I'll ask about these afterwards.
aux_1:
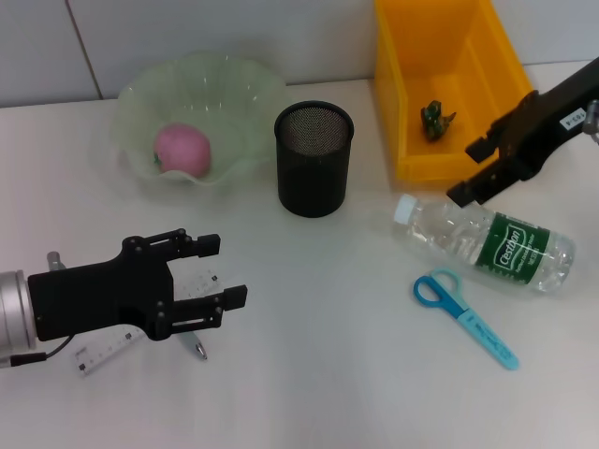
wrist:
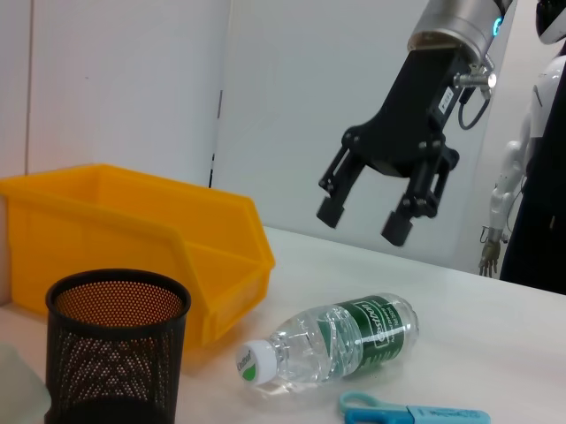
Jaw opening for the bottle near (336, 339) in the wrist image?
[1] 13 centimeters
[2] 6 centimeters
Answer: 2
